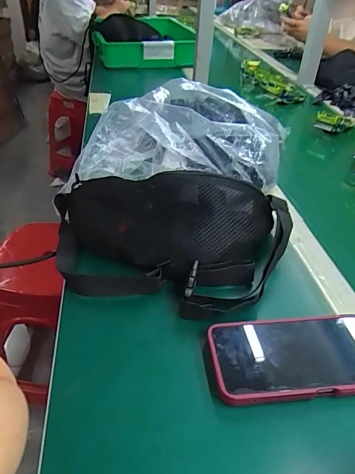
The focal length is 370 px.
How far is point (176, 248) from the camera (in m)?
0.408
